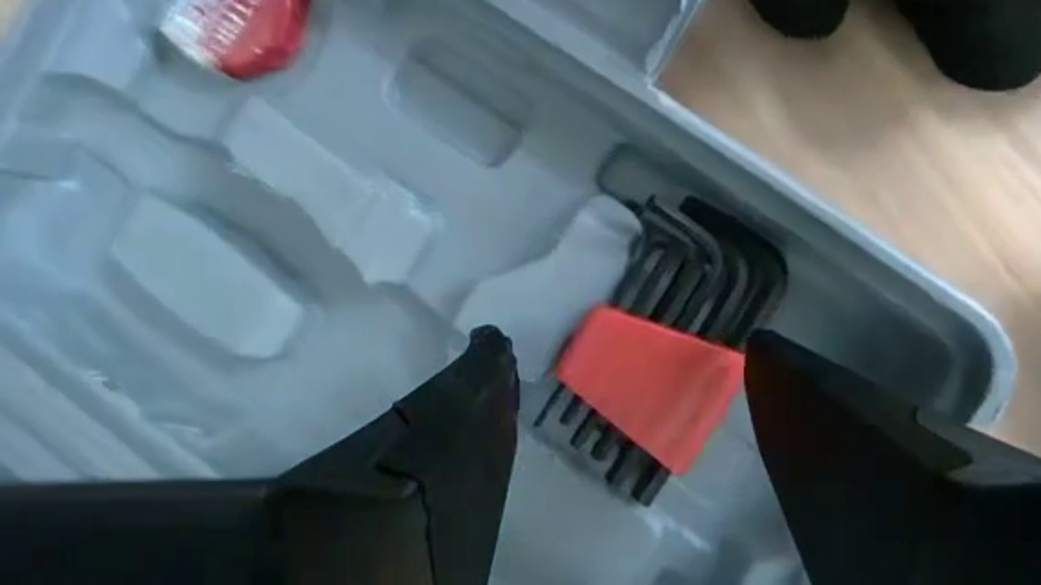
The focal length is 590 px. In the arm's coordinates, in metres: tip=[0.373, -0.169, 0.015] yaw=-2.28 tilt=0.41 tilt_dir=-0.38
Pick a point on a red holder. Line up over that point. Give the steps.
Red holder: pixel (649, 383)
Where the gripper would land: (642, 353)
Error right in the picture ≈ 0.001 m
Error up in the picture ≈ -0.006 m
Picture right, in the arm's axes = (cos(yaw), sin(yaw)) = (cos(-2.28), sin(-2.28)) = (-0.651, -0.759)
Picture up, in the arm's axes = (-sin(yaw), cos(yaw)) = (0.759, -0.651)
Move = error right · picture right + error up · picture up = 0.001 · (-0.651, -0.759) + (-0.006) · (0.759, -0.651) = (-0.005, 0.003) m
Target = tip + move = (0.373, -0.169) + (-0.005, 0.003) = (0.368, -0.166) m
Length of the move = √((-0.005)² + 0.003²) = 0.006 m
Lined up before moving (within 0.02 m)? 0.006 < 0.02, so yes
